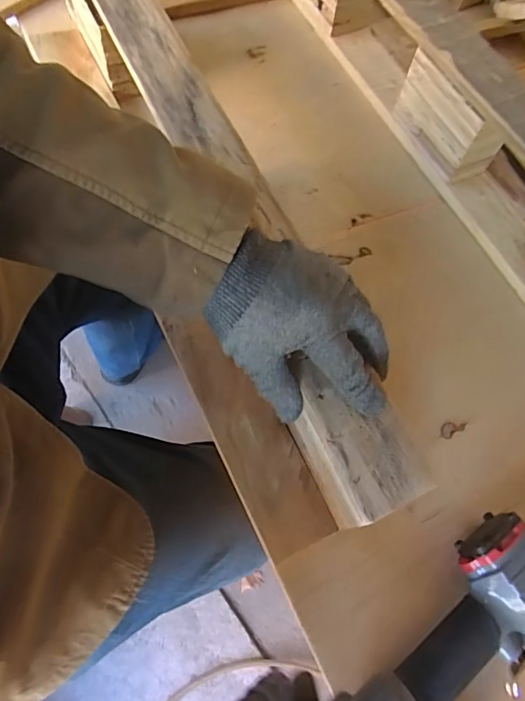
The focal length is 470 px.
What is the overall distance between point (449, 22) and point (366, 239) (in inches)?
9.18

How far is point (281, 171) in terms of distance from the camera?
543 millimetres

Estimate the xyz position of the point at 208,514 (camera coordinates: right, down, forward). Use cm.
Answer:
(-5.3, 16.4, 48.1)

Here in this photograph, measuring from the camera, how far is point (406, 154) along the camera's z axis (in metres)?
0.56

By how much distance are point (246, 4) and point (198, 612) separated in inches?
39.50

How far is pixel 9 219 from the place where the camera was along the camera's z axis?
29.5cm

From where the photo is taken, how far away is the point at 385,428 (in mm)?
333

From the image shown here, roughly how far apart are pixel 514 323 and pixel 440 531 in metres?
0.23

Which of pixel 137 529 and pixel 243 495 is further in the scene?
pixel 137 529

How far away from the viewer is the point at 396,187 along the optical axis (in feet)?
1.79

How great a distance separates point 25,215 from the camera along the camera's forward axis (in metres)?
0.29

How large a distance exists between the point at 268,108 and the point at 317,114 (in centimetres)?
6.0

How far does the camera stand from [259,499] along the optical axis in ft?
1.29

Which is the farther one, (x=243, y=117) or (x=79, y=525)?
(x=243, y=117)

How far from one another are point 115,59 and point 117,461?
0.42 m

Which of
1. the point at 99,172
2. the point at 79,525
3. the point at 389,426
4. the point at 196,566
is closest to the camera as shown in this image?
the point at 99,172

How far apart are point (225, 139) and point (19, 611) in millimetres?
419

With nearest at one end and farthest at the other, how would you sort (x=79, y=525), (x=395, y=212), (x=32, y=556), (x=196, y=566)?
1. (x=32, y=556)
2. (x=79, y=525)
3. (x=196, y=566)
4. (x=395, y=212)

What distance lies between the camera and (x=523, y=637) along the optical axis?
35.2cm

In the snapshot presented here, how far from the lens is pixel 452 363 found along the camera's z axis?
18.53 inches

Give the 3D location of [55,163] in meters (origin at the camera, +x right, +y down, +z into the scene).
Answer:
(-0.117, -0.106, 0.272)

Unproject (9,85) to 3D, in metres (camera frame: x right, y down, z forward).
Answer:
(-0.140, -0.147, 0.267)

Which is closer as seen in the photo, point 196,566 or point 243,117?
point 196,566
